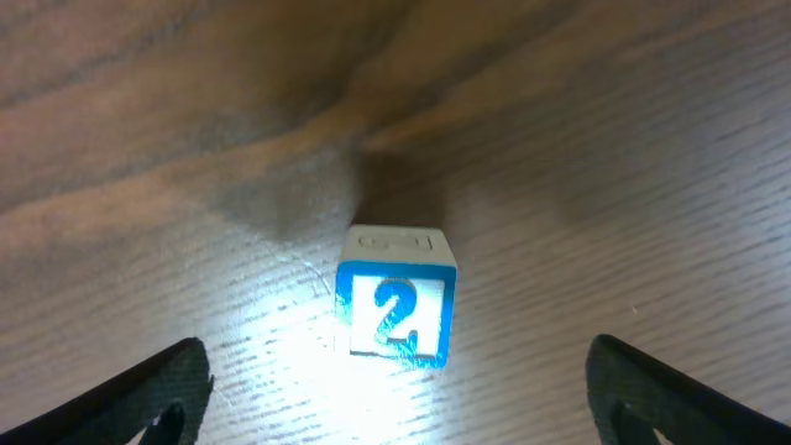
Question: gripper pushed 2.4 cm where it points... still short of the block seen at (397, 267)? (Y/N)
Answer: N

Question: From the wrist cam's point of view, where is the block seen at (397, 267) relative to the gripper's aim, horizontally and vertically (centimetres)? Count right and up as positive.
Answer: [+0.1, +2.0]

